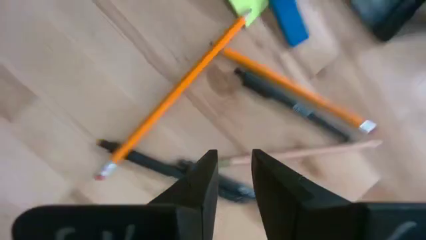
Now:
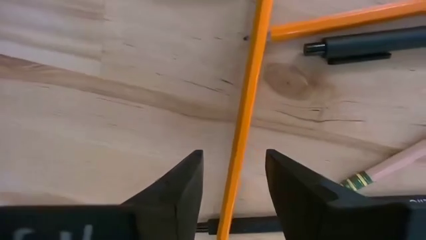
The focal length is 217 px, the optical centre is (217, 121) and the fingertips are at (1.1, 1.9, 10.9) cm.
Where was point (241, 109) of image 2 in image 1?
[183, 79]
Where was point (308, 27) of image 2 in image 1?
[242, 60]
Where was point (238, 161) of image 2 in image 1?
[159, 111]
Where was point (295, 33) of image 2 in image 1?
[235, 58]
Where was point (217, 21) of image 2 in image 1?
[202, 23]
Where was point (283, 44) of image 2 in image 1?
[226, 60]
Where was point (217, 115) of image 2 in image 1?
[167, 73]
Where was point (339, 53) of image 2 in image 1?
[249, 82]
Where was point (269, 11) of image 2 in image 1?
[229, 38]
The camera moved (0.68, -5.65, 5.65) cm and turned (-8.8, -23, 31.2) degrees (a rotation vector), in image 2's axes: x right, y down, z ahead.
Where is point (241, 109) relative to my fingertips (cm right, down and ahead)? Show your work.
In image 1: (183, 79)
Lens distortion: small
With the camera's turn undone = (183, 79) rotated by (8.8, 23, -31.2) degrees = (240, 46)
Disparity in y = 46 - 109 = -63 px
Pixels from centre = 46 - 121 = -75 px
Depth = (focal length * move down - pixels from centre * move ahead) / disparity = (217 * (-5.65) - (-75) * 5.65) / (-63) = (-1226.05 - (-423.75)) / (-63) = -802.3 / (-63) = 12.7 cm
Right of the camera = (x - centre x) * depth / focal length = (241 - 217) * 12.7 / 217 = 1.4 cm
Down from the camera = (y - centre y) * depth / focal length = (109 - 121) * 12.7 / 217 = -0.7 cm
Offset = (right, down, depth) - fingertips = (1.4, -0.7, 12.7) - (1.1, 1.9, 10.9) = (0.3, -2.6, 1.8) cm
Between the fingers? no
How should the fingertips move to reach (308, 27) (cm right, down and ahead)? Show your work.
In image 1: (242, 60)
Lens distortion: small
With the camera's turn undone = (242, 60) rotated by (8.8, 23, -31.2) degrees = (286, -16)
Disparity in y = -16 - 27 = -43 px
Pixels from centre = -16 - 121 = -137 px
Depth = (focal length * move down - pixels from centre * move ahead) / disparity = (217 * (-5.65) - (-137) * 5.65) / (-43) = (-1226.05 - (-774.05)) / (-43) = -452 / (-43) = 10.5 cm
Right of the camera = (x - centre x) * depth / focal length = (308 - 217) * 10.5 / 217 = 4.4 cm
Down from the camera = (y - centre y) * depth / focal length = (27 - 121) * 10.5 / 217 = -4.5 cm
Offset = (right, down, depth) - fingertips = (4.4, -4.5, 10.5) - (1.1, 1.9, 10.9) = (3.3, -6.4, -0.4) cm
Between the fingers? no
